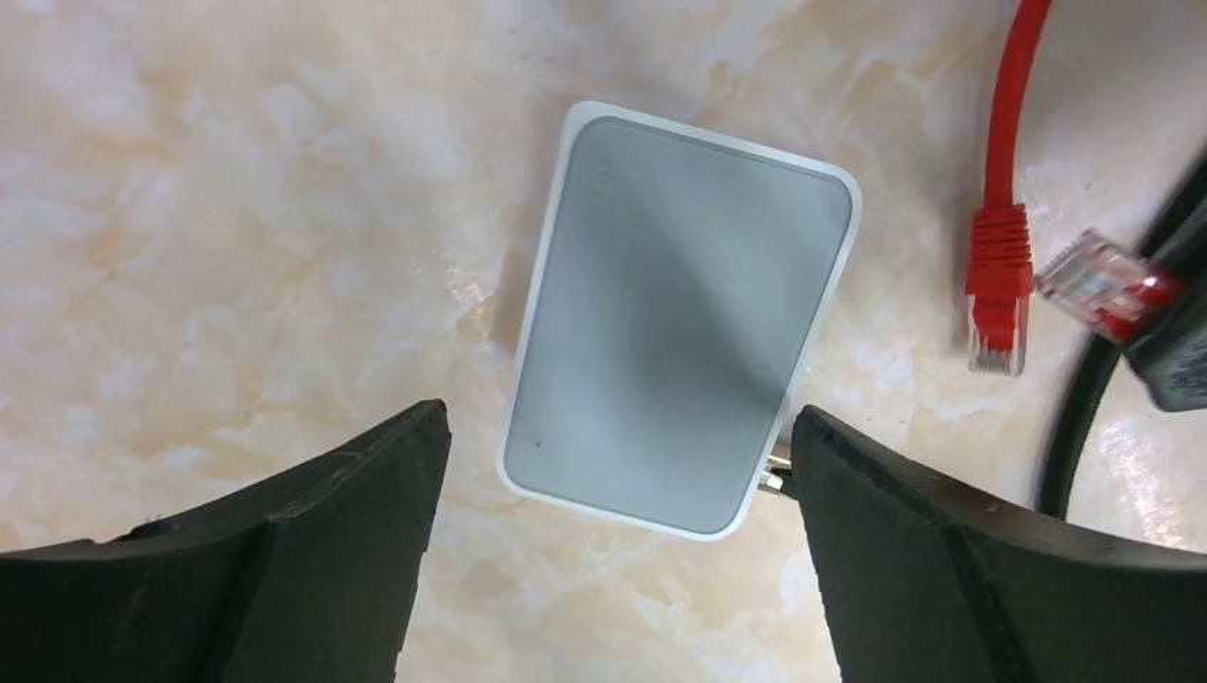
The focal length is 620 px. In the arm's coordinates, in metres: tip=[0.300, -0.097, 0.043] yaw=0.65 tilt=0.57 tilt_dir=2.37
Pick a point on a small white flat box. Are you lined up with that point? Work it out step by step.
Small white flat box: at (683, 320)
Spot straight below the gripper: (616, 410)
Gap right in the picture ~ 0.016 m
Gap up in the picture ~ 0.024 m
Picture right, in the arm's axes = (cos(yaw), sin(yaw)) = (cos(0.65), sin(0.65)) = (0.796, 0.605)
Picture up, in the arm's axes = (-sin(yaw), cos(yaw)) = (-0.605, 0.796)
Move = gap right * picture right + gap up * picture up = 0.016 * (0.796, 0.605) + 0.024 * (-0.605, 0.796) = (-0.002, 0.029) m
Target = tip + move = (0.300, -0.097) + (-0.002, 0.029) = (0.298, -0.068) m
Distance to move = sqrt((-0.002)**2 + 0.029**2) = 0.029 m
Lined up (within 0.02 m)? 0.029 >= 0.02, so no
